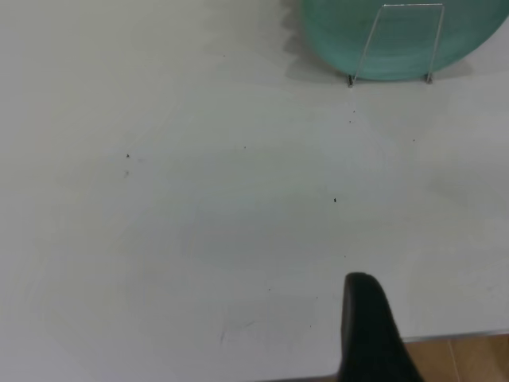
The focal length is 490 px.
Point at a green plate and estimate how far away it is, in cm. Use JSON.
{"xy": [334, 33], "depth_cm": 49.6}
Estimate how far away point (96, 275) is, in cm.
45.2
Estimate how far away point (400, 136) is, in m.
0.506
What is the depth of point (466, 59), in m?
0.546
